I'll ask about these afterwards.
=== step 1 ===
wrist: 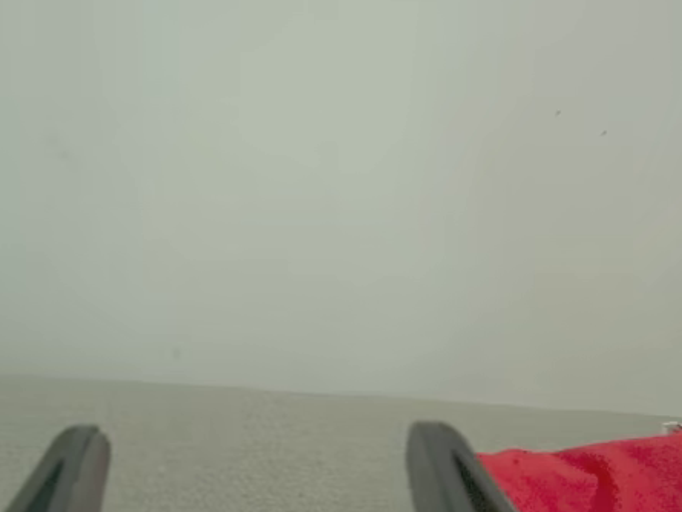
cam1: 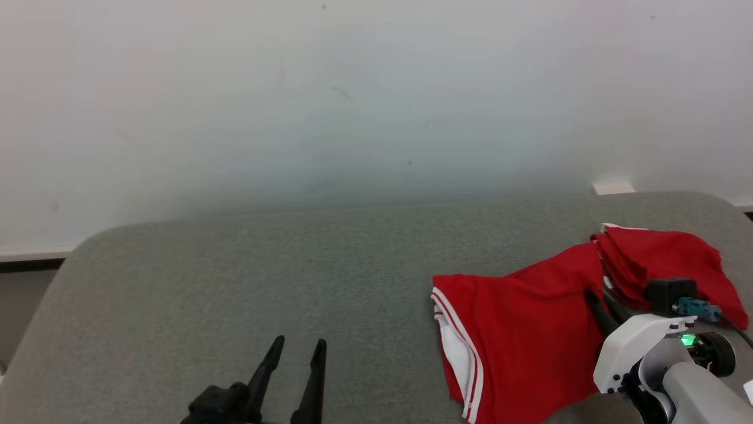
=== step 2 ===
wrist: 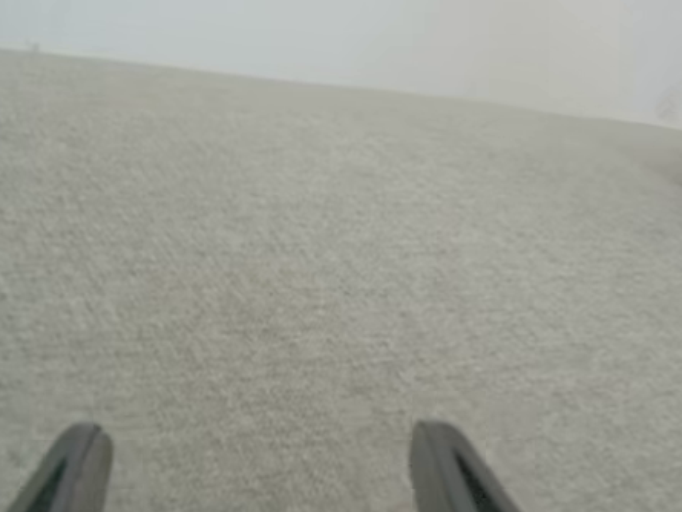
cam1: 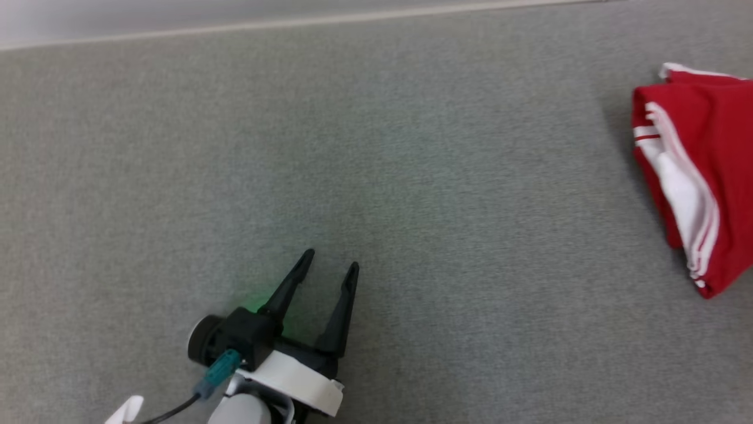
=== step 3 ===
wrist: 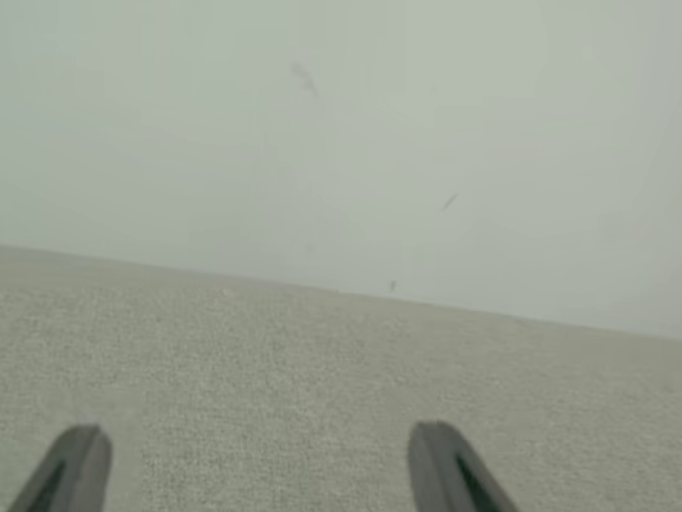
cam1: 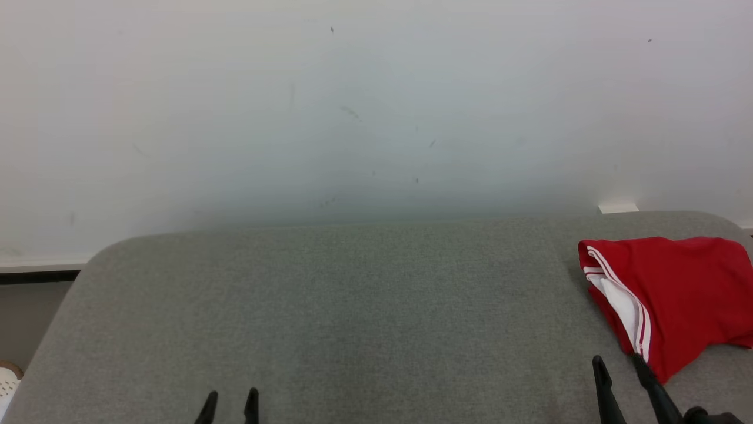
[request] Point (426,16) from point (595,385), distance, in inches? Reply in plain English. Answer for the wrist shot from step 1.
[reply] Going straight from point (426,16) to point (595,385) covers 21.3 in.
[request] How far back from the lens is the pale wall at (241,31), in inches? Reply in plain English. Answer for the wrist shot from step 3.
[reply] Along the camera's viewing axis, the pale wall at (241,31) is 25.6 in out.
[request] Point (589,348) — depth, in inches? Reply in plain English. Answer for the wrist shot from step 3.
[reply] Point (589,348) sits 18.3 in from the camera.
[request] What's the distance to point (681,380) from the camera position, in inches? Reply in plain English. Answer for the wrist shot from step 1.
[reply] The range from the camera to point (681,380) is 42.5 in.
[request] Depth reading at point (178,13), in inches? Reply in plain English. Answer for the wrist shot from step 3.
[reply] Point (178,13) has a depth from the camera of 24.9 in.
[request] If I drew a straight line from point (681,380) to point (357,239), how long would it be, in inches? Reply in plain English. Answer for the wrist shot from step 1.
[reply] Point (357,239) lies at a distance from point (681,380) of about 22.2 in.
